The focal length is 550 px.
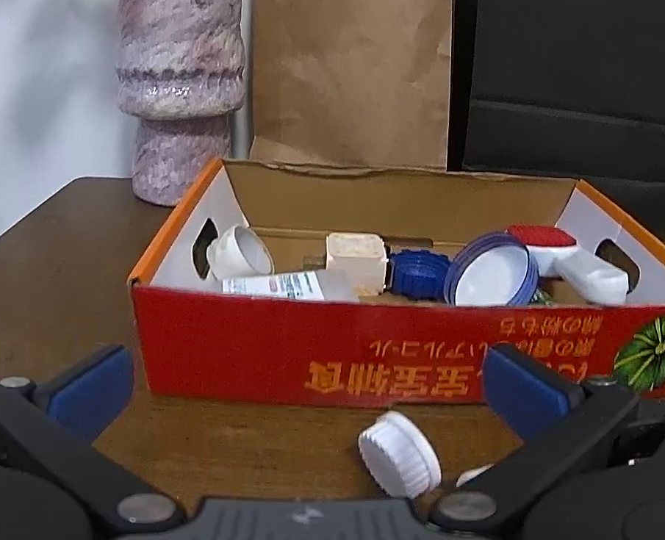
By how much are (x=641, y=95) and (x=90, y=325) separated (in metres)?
0.533

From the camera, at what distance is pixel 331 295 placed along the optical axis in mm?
305

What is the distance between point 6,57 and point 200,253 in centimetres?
46.8

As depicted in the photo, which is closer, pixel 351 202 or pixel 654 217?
pixel 351 202

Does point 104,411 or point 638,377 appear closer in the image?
point 104,411

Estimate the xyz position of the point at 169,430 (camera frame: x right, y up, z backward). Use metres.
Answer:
(-0.082, -0.083, -0.263)

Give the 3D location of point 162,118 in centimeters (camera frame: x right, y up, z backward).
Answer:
(-15.8, 13.9, -47.7)

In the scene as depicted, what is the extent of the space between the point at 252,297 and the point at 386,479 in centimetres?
10.2

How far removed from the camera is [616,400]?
90 mm

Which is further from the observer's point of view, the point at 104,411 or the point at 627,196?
the point at 627,196

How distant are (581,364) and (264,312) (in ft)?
0.562

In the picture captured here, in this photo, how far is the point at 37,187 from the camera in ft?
2.124

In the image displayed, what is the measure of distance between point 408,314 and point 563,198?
287 mm

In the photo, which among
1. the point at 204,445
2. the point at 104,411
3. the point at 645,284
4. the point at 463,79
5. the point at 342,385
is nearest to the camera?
the point at 104,411

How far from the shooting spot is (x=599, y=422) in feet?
0.273

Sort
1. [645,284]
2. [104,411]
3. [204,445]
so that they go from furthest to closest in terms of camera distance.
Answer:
[645,284], [204,445], [104,411]

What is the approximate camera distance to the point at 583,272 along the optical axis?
0.282 metres

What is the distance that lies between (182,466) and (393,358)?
115mm

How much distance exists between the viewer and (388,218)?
0.477 meters

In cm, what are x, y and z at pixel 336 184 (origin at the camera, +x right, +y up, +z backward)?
(0.3, 7.3, -46.3)

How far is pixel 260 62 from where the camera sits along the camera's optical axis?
0.535m

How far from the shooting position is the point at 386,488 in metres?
0.228

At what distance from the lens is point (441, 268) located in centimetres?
40.3
